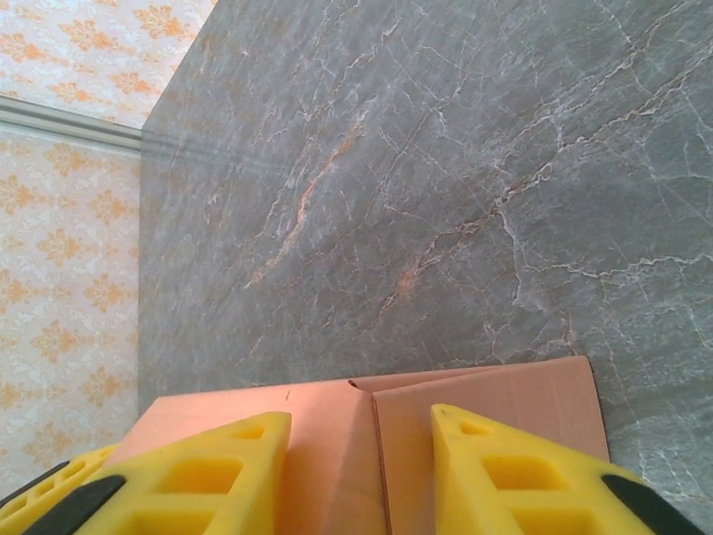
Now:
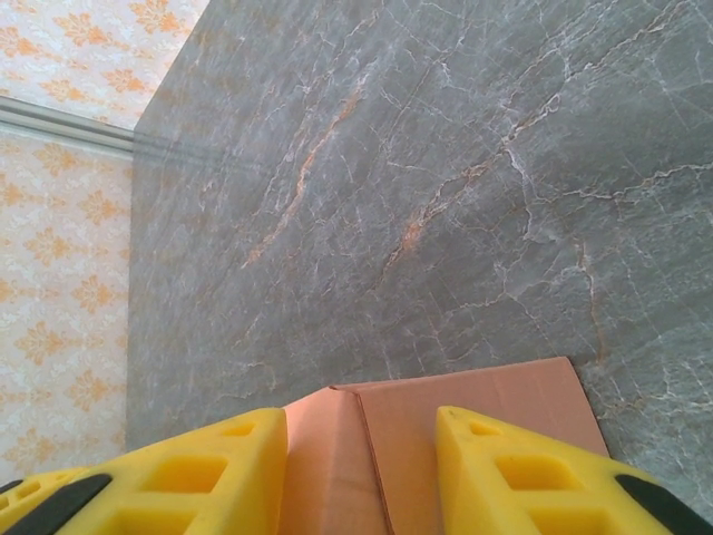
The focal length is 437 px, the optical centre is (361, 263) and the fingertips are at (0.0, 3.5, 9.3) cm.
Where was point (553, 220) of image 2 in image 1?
[541, 290]
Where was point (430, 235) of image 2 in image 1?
[424, 286]
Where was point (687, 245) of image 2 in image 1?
[668, 337]
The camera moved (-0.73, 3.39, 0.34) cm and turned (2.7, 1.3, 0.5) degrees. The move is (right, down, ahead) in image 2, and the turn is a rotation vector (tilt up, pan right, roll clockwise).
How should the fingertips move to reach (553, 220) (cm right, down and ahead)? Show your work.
Match in image 1: (541, 290)
Lens distortion: small
With the camera's turn undone = (541, 290) rotated by (-2.7, -1.3, -0.5) degrees = (531, 309)
Parallax in y = 309 − 220 = 89 px
Pixels from centre = 309 − 263 = 46 px
Depth = (focal length × move down − pixels from centre × move ahead) ÷ parallax = (437 × 3.39 − 46 × 0.34) ÷ 89 = (1481.43 − 15.64) ÷ 89 = 1465.79 ÷ 89 = 16.5 cm
Right of the camera = (x − centre x) × depth ÷ focal length = (553 − 361) × 16.5 ÷ 437 = 7.2 cm
Down from the camera = (y − centre y) × depth ÷ focal length = (220 − 263) × 16.5 ÷ 437 = -1.6 cm
Offset = (right, down, depth) − fingertips = (7.2, -1.6, 16.5) − (0.0, 3.5, 9.3) = (7.2, -5.1, 7.2) cm
Would the fingertips close on that exact spot? no
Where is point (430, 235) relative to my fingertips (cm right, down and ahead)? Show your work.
Match in image 1: (424, 286)
Lens distortion: small
With the camera's turn undone = (424, 286) rotated by (-2.7, -1.3, -0.5) degrees = (414, 306)
Parallax in y = 306 − 235 = 71 px
Pixels from centre = 306 − 263 = 43 px
Depth = (focal length × move down − pixels from centre × move ahead) ÷ parallax = (437 × 3.39 − 43 × 0.34) ÷ 71 = (1481.43 − 14.62) ÷ 71 = 1466.81 ÷ 71 = 20.7 cm
Right of the camera = (x − centre x) × depth ÷ focal length = (430 − 361) × 20.7 ÷ 437 = 3.3 cm
Down from the camera = (y − centre y) × depth ÷ focal length = (235 − 263) × 20.7 ÷ 437 = -1.3 cm
Offset = (right, down, depth) − fingertips = (3.3, -1.3, 20.7) − (0.0, 3.5, 9.3) = (3.3, -4.8, 11.4) cm
Would the fingertips close on that exact spot? no
